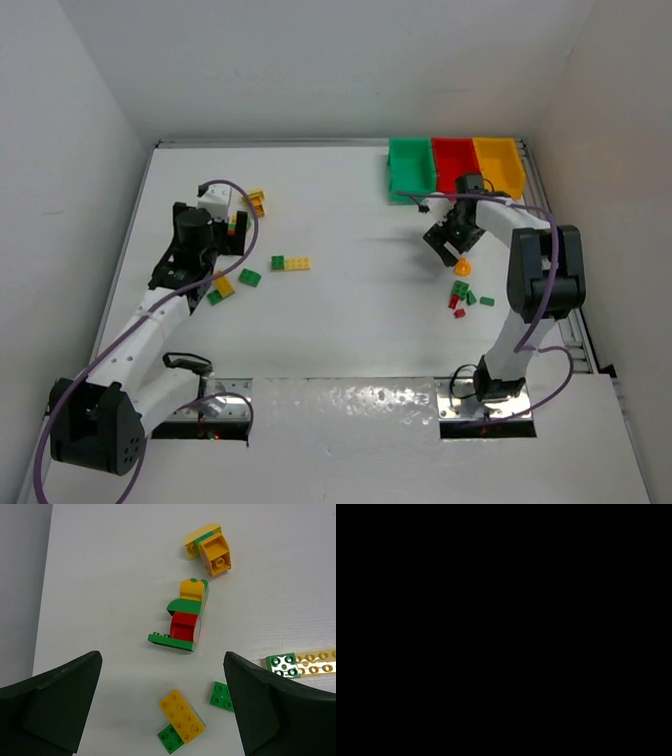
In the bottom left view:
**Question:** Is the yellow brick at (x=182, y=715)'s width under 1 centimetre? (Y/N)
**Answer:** N

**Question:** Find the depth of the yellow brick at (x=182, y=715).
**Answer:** 26.9 centimetres

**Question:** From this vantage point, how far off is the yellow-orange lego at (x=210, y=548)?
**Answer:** 29.6 centimetres

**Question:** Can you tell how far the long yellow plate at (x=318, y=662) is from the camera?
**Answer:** 26.4 centimetres

